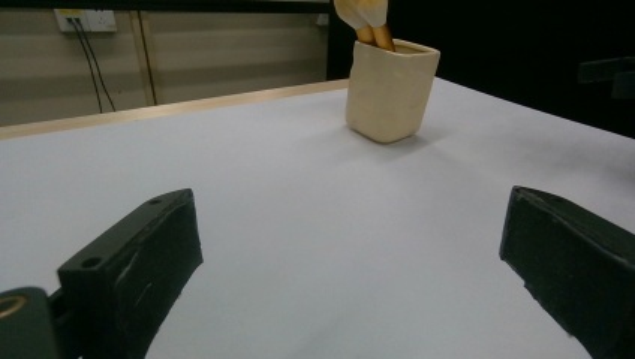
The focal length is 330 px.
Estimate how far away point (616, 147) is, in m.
0.460
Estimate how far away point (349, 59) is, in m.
1.406
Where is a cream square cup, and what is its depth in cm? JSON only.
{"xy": [391, 78], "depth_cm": 35.5}
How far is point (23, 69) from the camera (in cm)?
107.5
